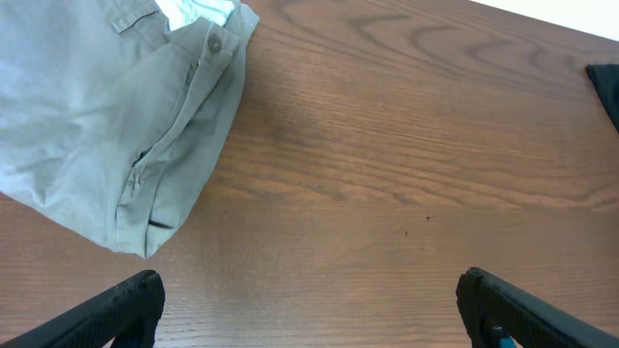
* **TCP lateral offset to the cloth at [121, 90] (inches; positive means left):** +7
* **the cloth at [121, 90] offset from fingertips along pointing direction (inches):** 9
